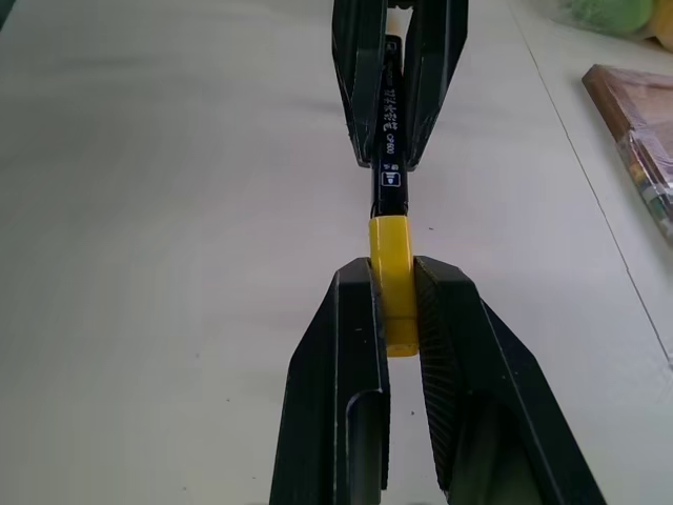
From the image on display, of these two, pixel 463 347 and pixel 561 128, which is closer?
pixel 463 347

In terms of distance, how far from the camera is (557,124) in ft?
1.150

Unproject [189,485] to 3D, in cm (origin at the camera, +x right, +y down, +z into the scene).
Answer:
(-5.6, 9.3, 16.2)

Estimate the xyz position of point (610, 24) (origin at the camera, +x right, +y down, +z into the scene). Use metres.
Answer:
(0.281, -0.229, 0.413)

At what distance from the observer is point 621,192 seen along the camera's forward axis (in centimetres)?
31.4

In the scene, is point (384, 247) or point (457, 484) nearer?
point (457, 484)

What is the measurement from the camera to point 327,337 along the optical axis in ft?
0.230

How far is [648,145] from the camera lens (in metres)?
0.324

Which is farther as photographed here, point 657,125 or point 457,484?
point 657,125

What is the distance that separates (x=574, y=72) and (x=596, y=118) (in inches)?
2.46

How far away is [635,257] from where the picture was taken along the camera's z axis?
28.4cm

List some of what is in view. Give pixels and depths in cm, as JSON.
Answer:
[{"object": "cap", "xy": [394, 268], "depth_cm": 9.4}]

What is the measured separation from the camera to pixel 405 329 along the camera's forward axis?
8.8 cm

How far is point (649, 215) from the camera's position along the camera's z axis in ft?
1.007

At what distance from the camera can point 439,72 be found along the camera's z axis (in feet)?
0.372

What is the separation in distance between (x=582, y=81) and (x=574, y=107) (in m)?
0.047

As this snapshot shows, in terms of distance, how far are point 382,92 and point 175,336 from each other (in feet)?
0.463

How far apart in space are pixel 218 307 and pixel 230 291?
10 millimetres
